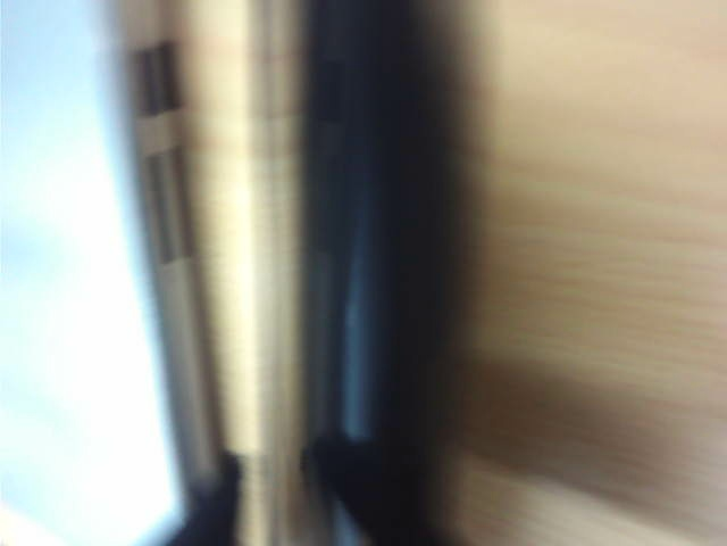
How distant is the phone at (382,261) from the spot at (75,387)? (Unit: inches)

roughly 4.3 inches

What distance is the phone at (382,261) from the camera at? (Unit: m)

roughly 0.114 meters

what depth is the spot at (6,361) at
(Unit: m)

roughly 0.177 meters

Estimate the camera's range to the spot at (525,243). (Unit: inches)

roughly 3.8 inches

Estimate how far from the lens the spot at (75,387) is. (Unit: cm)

roughly 15.7 centimeters

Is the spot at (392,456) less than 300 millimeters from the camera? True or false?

true

